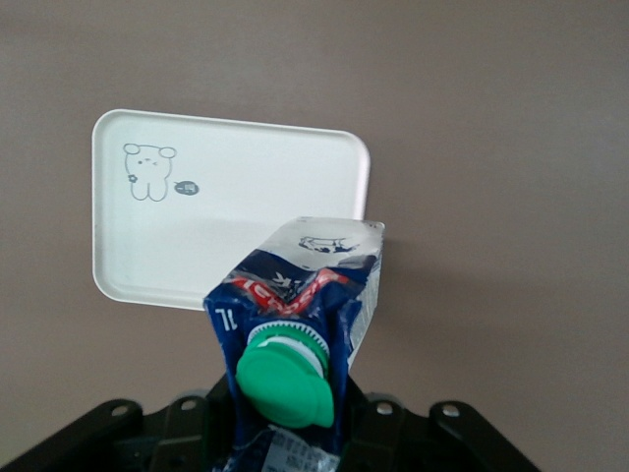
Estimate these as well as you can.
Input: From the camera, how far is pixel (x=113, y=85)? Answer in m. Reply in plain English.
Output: Pixel (x=113, y=85) appears at a camera distance of 0.422 m.
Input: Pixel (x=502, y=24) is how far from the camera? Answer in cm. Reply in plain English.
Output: From the viewpoint of this photo, pixel (x=502, y=24) is 40.0 cm away.
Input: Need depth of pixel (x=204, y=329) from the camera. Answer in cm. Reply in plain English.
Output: Pixel (x=204, y=329) appears at a camera distance of 46.8 cm.
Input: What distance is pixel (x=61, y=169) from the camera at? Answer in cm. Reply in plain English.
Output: The camera sees pixel (x=61, y=169) at a depth of 43.9 cm.
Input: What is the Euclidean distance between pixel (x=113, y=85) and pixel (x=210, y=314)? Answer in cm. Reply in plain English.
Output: Between pixel (x=113, y=85) and pixel (x=210, y=314), the distance is 40.6 cm.
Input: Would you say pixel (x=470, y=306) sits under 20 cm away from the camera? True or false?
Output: false
